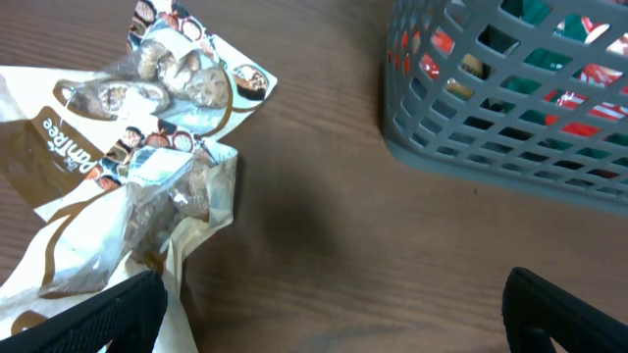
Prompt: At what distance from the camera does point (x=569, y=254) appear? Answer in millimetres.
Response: approximately 331 millimetres

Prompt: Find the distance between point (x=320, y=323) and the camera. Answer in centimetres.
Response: approximately 24.6 centimetres

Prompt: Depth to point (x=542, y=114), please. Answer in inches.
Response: approximately 9.7 inches

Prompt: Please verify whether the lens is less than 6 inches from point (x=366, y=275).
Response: no

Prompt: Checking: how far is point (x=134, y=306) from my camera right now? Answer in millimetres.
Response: approximately 79 millimetres

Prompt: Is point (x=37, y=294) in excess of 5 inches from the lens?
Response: yes

